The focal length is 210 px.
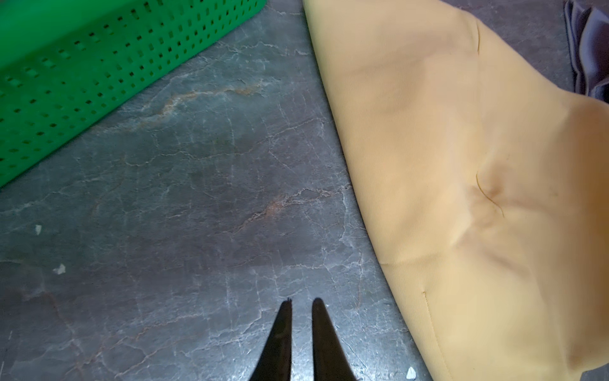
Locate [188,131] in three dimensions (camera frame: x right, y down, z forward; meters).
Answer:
(-0.092, -0.043, 0.172)

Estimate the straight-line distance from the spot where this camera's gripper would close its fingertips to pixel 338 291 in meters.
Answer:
0.089

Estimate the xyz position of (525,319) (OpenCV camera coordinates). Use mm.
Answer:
(163, 89, 155)

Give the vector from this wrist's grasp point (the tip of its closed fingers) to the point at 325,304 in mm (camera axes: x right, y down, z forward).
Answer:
(18, 36, 76)

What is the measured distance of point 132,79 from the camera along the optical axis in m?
0.144

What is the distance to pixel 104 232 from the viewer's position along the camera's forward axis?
0.149 m

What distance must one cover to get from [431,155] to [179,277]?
0.207 metres

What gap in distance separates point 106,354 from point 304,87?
0.237 m

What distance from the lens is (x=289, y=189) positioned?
18.1cm

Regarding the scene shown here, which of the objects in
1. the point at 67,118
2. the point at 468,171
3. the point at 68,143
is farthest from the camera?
the point at 468,171

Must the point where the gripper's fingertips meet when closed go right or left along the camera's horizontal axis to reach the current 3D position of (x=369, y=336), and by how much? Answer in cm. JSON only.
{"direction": "right", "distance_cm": 5.5}

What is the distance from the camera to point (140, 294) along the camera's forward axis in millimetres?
147

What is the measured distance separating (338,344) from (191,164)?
6.08 inches

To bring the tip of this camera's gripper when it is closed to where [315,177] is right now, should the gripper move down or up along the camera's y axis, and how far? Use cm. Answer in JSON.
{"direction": "up", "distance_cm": 6.0}

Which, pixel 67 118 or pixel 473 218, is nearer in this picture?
pixel 67 118

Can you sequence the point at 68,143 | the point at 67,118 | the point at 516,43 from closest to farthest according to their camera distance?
the point at 67,118, the point at 68,143, the point at 516,43

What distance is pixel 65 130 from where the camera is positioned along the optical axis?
135 millimetres

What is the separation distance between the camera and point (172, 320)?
0.148 meters

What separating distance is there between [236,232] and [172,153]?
7.7cm

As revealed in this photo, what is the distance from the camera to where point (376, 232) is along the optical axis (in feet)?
0.570

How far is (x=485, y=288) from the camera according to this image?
0.157 metres

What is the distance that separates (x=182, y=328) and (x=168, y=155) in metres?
0.118

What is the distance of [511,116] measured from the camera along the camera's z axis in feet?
0.676

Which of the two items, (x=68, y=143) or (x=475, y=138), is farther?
(x=475, y=138)

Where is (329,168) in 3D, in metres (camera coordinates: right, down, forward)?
(0.024, -0.017, 0.191)

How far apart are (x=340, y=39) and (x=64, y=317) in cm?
27.7

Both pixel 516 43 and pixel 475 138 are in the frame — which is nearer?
pixel 475 138
